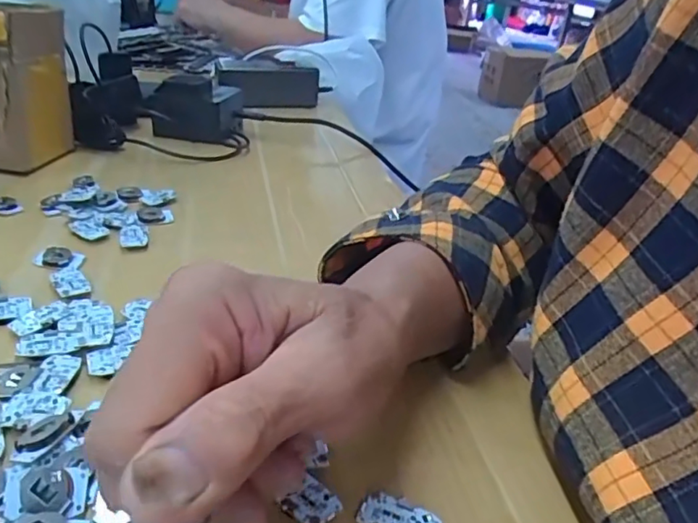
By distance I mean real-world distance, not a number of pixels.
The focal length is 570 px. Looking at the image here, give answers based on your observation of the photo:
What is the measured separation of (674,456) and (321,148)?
0.491 metres

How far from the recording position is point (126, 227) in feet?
1.281

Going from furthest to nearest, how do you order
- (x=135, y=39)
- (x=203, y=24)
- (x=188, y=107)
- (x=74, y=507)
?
(x=203, y=24), (x=135, y=39), (x=188, y=107), (x=74, y=507)

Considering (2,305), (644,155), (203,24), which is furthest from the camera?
(203,24)

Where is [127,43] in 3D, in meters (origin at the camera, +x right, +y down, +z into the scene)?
(-0.337, -0.331, 0.852)

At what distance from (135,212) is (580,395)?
0.318 metres

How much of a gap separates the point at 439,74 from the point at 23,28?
0.815m

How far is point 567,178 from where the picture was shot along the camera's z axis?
319mm

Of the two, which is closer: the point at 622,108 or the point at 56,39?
the point at 622,108

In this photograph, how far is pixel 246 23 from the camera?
1017 mm

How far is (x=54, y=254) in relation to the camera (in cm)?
34.8

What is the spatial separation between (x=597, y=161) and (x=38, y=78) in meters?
0.415

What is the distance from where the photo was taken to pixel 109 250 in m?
0.368

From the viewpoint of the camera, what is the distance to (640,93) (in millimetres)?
235

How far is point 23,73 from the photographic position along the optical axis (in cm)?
42.9

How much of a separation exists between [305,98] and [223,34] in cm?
38.9

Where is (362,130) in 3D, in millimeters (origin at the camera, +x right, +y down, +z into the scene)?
(19, -191, 843)

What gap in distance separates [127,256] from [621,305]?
28.5 centimetres

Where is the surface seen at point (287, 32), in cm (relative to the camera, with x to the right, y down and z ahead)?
(-11.6, -42.6, 106.4)

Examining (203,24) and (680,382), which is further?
(203,24)

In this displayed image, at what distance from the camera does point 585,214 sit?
25.6cm

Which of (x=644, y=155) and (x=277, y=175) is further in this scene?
(x=277, y=175)

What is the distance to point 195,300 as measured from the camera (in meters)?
0.160
